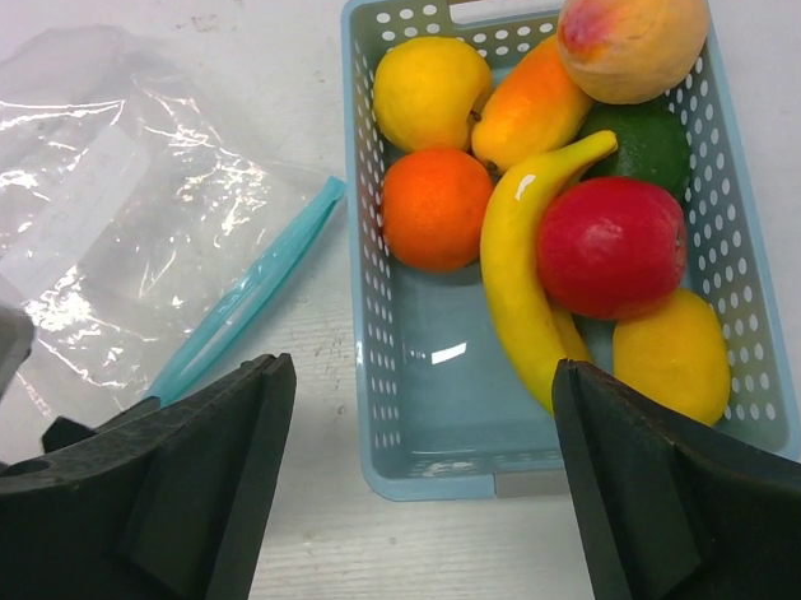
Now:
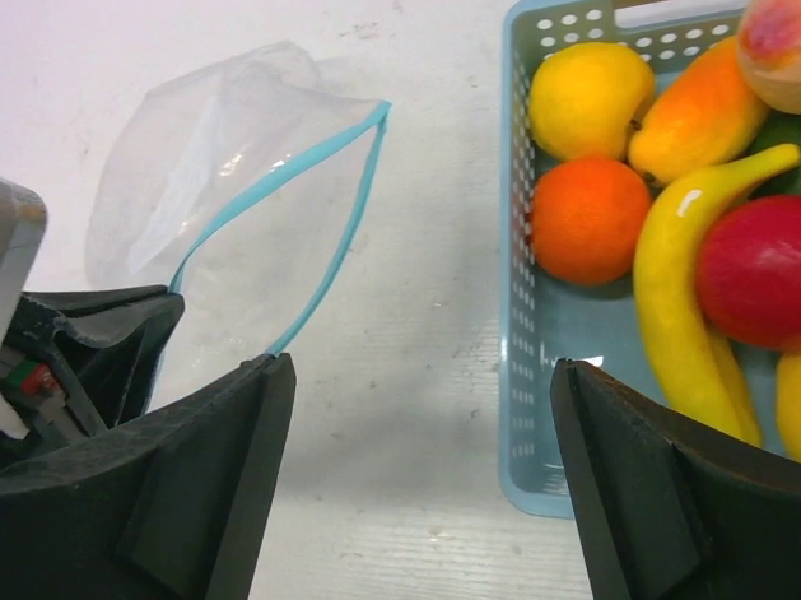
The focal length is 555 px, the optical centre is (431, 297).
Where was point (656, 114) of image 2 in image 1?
[494, 105]
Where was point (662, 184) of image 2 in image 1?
[502, 171]
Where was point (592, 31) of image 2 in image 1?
[430, 26]
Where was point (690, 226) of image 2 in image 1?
[528, 209]
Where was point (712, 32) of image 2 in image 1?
[539, 30]
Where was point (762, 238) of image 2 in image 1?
[588, 217]
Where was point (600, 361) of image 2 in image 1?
[465, 347]
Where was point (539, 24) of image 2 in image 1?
[378, 18]
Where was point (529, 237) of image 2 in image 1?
[381, 229]
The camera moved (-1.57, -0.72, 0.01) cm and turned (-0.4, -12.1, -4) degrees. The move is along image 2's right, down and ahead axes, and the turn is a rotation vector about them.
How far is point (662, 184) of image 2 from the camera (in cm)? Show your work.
Match in image 1: (502, 171)
Lens distortion: small
With the camera's turn undone = (502, 171) rotated by (0.4, 12.1, 4) degrees = (636, 170)
Shift in x = 636 - 662 = -26 px
Pixels from centre = 636 - 431 = 205 px
Depth = (focal length * move right - pixels from centre * move ahead) / shift = (555 * (-1.57) - 205 * 0.01) / (-26) = (-871.35 - 2.05) / (-26) = -873.4 / (-26) = 33.6 cm
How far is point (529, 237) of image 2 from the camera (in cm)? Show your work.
Match in image 1: (381, 229)
Lens distortion: small
With the camera's turn undone = (381, 229) rotated by (0.4, 12.1, 4) degrees = (504, 226)
Shift in x = 504 - 529 = -25 px
Pixels from centre = 504 - 431 = 73 px
Depth = (focal length * move right - pixels from centre * move ahead) / shift = (555 * (-1.57) - 73 * 0.01) / (-25) = (-871.35 - 0.73) / (-25) = -872.08 / (-25) = 34.9 cm
